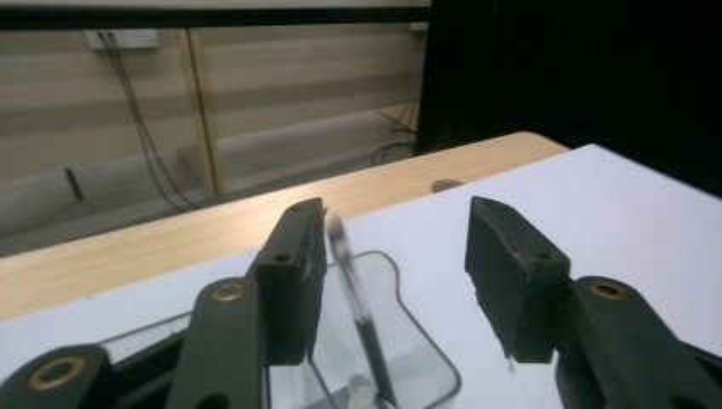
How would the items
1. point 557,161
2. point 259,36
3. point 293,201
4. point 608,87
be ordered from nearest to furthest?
point 293,201 < point 557,161 < point 608,87 < point 259,36

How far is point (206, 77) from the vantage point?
3.998ft

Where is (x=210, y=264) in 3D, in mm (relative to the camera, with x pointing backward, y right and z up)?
(-278, -114, -45)

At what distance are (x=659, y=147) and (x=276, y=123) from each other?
1.22 meters

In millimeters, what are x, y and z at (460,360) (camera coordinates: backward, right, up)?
(-230, 62, -97)

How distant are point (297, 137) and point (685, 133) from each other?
1.56 metres

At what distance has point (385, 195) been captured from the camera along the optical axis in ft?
1.36

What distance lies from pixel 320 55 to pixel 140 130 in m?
0.69

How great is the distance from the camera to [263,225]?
355mm

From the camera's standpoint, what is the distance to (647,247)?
0.34 meters

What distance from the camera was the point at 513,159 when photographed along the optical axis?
512 millimetres

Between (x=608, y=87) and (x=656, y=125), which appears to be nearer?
(x=656, y=125)

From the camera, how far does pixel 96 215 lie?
135.1cm

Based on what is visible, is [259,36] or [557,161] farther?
[259,36]

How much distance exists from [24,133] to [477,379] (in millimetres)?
1292

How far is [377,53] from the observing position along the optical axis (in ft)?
5.11

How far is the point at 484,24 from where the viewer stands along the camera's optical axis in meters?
1.22

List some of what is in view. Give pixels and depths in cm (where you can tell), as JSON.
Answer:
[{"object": "holder", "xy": [424, 350], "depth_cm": 14.1}, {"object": "dark pen", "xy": [363, 307]}]
